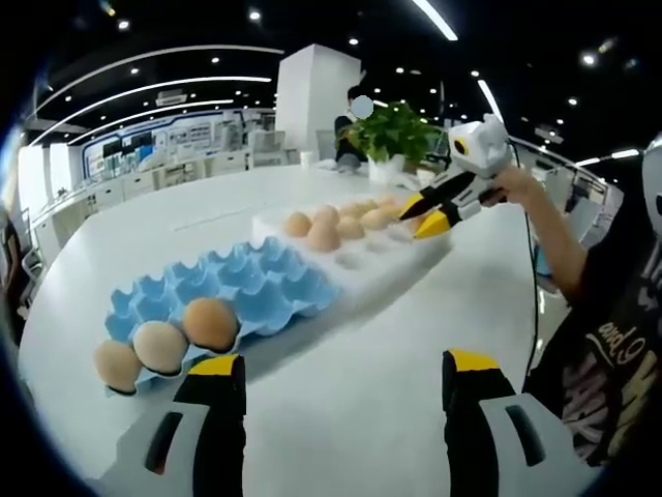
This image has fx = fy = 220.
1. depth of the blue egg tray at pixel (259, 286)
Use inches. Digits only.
7.7
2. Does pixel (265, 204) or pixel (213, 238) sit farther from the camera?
pixel (265, 204)
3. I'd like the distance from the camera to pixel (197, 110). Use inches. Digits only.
146.1
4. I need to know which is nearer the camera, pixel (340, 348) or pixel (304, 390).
pixel (304, 390)
